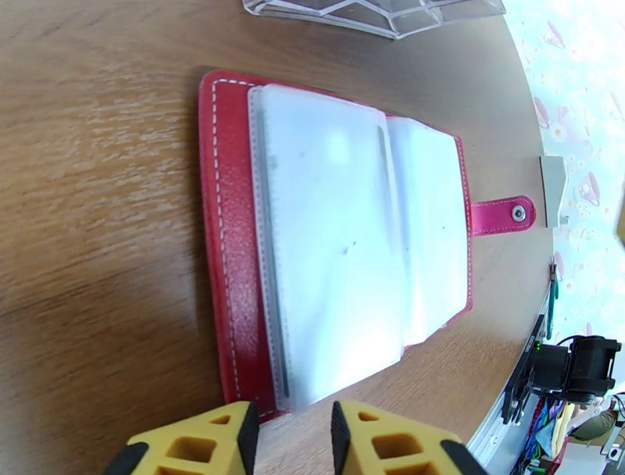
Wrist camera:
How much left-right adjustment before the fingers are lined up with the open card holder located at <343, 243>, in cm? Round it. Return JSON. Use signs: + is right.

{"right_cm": 1}

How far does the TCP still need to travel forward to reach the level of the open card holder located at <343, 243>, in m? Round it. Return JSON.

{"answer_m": 0.03}

